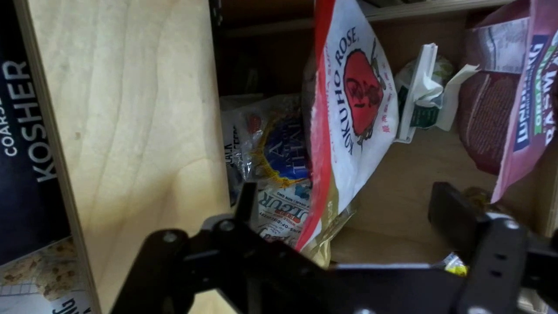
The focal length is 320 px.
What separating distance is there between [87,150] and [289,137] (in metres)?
0.315

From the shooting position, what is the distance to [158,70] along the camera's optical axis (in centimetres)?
18.2

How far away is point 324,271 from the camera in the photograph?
0.087m

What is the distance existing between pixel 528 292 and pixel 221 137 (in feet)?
1.221

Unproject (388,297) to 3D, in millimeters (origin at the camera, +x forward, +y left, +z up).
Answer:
(84, -28, -37)

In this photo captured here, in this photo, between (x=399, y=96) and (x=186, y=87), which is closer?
(x=186, y=87)

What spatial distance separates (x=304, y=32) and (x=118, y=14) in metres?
0.321

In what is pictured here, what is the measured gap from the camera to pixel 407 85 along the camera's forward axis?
0.364 m

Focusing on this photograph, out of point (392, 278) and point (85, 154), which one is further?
point (85, 154)

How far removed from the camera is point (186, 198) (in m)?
0.209

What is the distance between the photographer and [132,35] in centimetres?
16.6

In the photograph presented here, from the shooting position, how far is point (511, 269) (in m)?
0.086

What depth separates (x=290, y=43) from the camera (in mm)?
468

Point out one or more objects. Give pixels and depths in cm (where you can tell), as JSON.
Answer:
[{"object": "wood tray", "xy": [135, 100], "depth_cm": 17.2}, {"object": "dark box", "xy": [24, 131]}, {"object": "purple packet", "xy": [521, 100]}]

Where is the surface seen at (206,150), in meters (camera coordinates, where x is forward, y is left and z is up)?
(0.221, 0.051, 0.005)

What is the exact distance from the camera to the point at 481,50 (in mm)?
297

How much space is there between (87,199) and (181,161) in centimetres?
6.0

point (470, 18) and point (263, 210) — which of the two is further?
point (263, 210)
